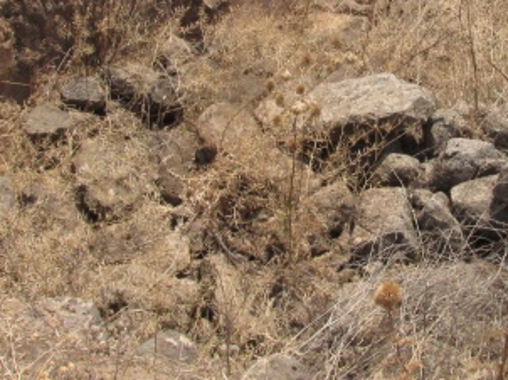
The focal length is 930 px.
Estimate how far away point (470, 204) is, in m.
4.209
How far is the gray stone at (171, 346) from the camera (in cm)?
319.3
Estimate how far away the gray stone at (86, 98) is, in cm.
524.2
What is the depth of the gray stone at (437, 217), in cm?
414.8
